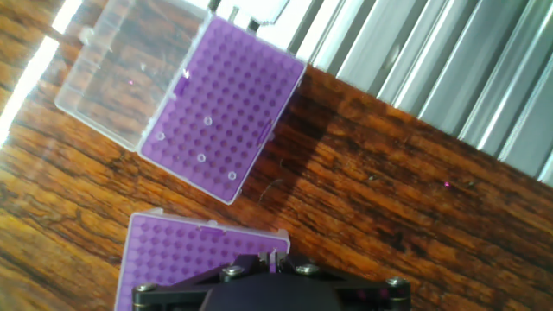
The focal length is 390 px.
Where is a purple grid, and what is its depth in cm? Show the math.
Pixel: (216, 122)
Edges: (184, 180), (260, 41)
Span in the image = sqrt((260 - 184)**2 + (180 - 41)**2) = 158 px
True span ~ 12.0 cm
Distance from the camera = focal length * true span / span in the image = 390 * 12.0 / 158 = 29.6 cm
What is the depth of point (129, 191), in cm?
34.2
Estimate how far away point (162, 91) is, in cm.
34.2
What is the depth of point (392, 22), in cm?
34.4
